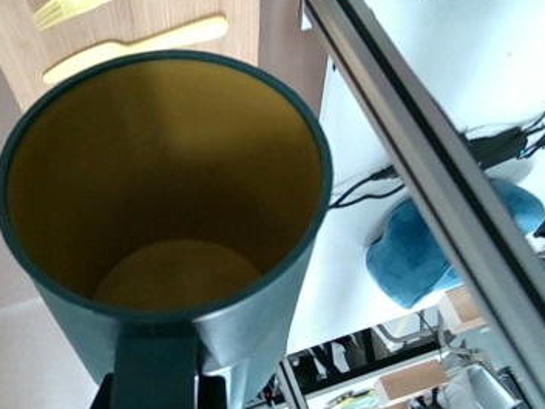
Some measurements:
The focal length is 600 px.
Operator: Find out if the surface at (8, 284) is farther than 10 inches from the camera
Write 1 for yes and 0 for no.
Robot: 1
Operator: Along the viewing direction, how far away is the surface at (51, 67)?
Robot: about 20.2 inches
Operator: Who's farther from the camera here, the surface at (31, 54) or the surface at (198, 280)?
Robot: the surface at (31, 54)
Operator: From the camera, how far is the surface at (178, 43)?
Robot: about 21.5 inches
